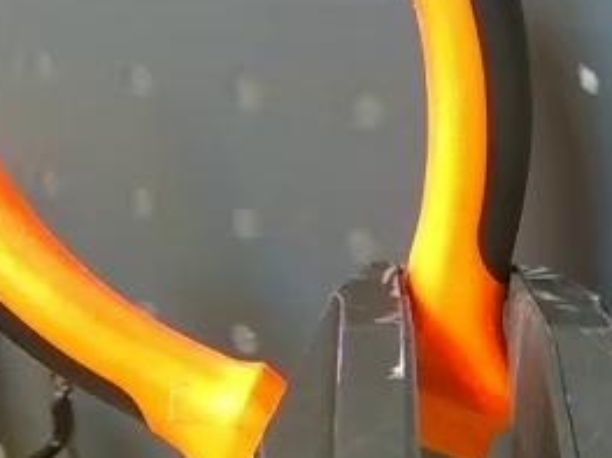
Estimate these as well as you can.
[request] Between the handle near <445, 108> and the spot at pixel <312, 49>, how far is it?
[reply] 5.4 cm
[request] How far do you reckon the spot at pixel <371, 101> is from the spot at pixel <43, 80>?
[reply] 7.7 cm
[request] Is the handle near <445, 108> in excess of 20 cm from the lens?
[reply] Nope
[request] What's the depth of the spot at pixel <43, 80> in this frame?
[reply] 19.9 cm
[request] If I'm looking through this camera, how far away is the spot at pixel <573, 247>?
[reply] 14.8 cm
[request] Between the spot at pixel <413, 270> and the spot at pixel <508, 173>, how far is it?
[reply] 1.8 cm
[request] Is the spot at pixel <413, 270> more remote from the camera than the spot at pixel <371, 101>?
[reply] Nope
